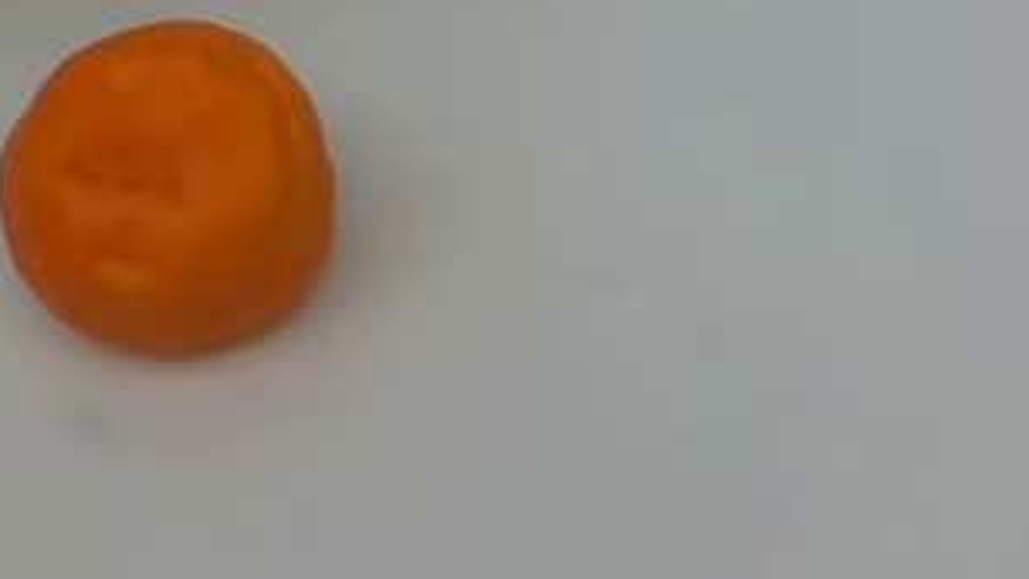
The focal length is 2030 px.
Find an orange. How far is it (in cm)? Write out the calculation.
Pixel: (164, 191)
Edge pixels: (8, 237), (327, 146)
Apparent size = √((327 - 8)² + (237 - 146)²) = 332 px
Real size ≈ 7.1 cm
Depth = focal length · real size / apparent size = 2030 · 7.1 / 332 = 43.4 cm
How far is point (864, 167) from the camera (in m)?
0.472
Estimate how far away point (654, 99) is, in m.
0.491
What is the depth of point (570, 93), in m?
0.495
